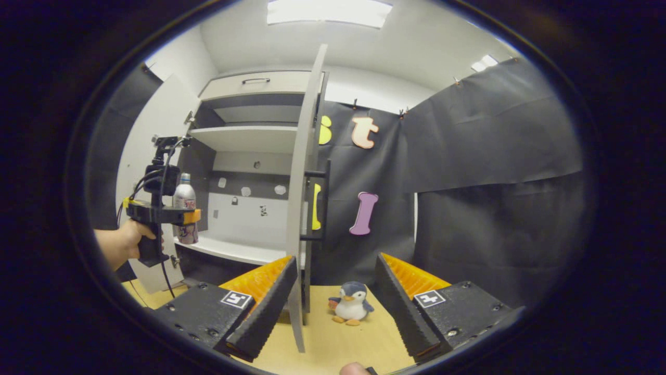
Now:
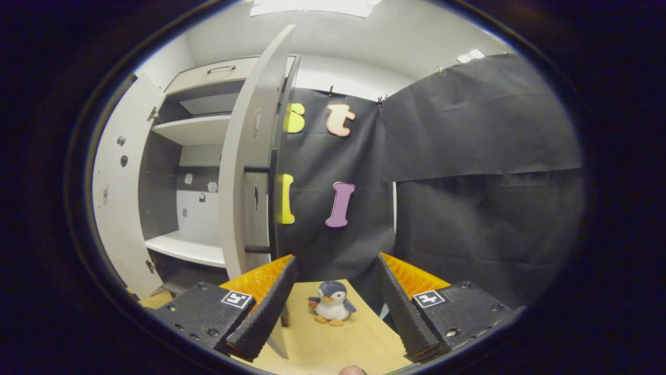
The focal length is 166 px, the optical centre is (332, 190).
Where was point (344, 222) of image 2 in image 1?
[367, 230]
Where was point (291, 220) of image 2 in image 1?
[318, 226]
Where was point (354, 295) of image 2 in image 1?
[371, 296]
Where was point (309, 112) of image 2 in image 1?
[335, 125]
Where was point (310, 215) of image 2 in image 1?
[335, 223]
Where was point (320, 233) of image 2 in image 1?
[342, 240]
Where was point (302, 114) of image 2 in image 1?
[328, 127]
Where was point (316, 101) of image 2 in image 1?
[341, 114]
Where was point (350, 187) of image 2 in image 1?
[374, 197]
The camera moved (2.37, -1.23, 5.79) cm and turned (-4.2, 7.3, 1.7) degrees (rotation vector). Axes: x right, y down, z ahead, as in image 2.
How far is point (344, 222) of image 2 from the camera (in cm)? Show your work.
Match in image 1: (367, 230)
Lens distortion: too large to triangulate
Estimated depth: about 100.0 cm
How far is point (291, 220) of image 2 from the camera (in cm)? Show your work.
Match in image 1: (318, 226)
Lens distortion: small
With the camera's turn undone = (318, 226) rotated by (4.2, -7.3, -1.7) degrees = (298, 215)
Shift in x = 298 - 291 = 7 px, too small to triangulate
Estimated depth: about 87.6 cm
